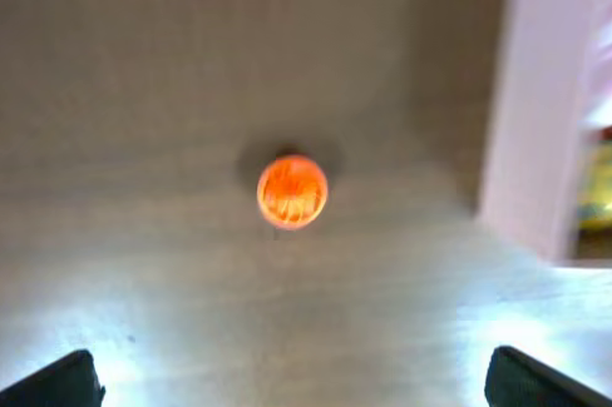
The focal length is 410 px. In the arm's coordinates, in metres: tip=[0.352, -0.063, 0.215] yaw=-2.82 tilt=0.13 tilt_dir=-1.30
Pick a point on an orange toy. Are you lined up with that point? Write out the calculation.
Orange toy: pixel (291, 187)
Going straight down, the gripper lands at: (295, 184)
Gap right in the picture ≈ -0.002 m
Gap up in the picture ≈ -0.003 m
Picture right, in the arm's axes = (cos(yaw), sin(yaw)) = (cos(-2.82), sin(-2.82)) = (-0.949, -0.316)
Picture up, in the arm's axes = (-sin(yaw), cos(yaw)) = (0.316, -0.949)
Move = gap right * picture right + gap up * picture up = -0.002 * (-0.949, -0.316) + (-0.003) * (0.316, -0.949) = (0.001, 0.003) m
New position = tip + move = (0.352, -0.063) + (0.001, 0.003) = (0.353, -0.060) m
Length of the move = sqrt(0.001^2 + 0.003^2) = 0.003 m
Lined up (within 0.02 m)? 0.003 < 0.02, so yes
